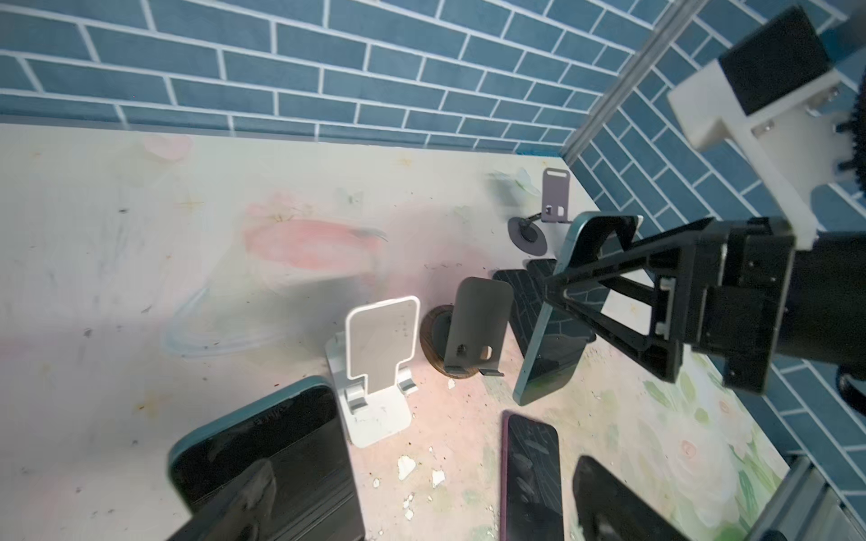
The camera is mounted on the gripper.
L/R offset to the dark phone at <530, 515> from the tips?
Right 4.4 inches
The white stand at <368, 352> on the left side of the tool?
Yes
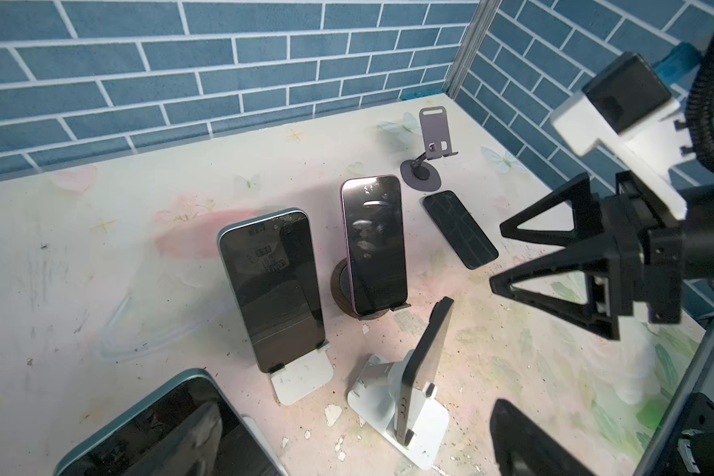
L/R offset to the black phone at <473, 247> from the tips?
Right 7.9 inches
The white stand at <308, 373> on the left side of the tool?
Yes
